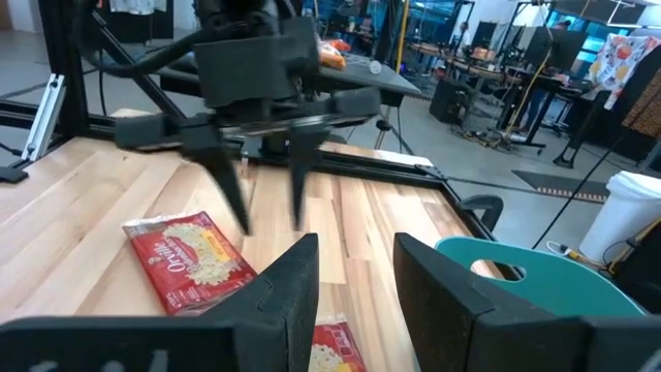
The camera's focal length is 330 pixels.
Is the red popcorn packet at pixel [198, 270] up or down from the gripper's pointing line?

Down.

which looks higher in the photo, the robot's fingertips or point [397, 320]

The robot's fingertips.

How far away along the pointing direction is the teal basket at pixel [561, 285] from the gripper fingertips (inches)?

7.5 in.

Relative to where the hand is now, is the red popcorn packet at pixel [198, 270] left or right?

Left.

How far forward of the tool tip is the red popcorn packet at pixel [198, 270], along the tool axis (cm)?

21.5 cm.

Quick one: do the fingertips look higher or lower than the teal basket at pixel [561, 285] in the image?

Higher.

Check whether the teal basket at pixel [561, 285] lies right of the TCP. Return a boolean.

True

